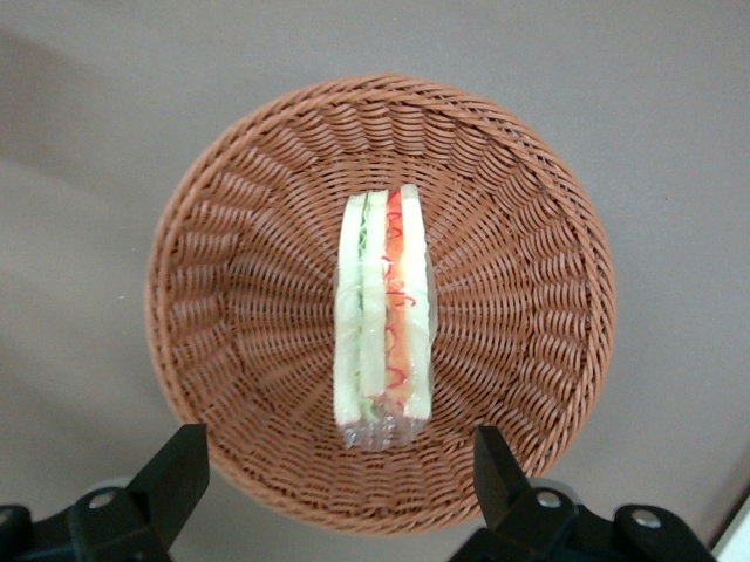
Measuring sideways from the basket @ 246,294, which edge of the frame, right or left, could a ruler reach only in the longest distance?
right
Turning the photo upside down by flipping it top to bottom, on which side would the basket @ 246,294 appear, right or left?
left
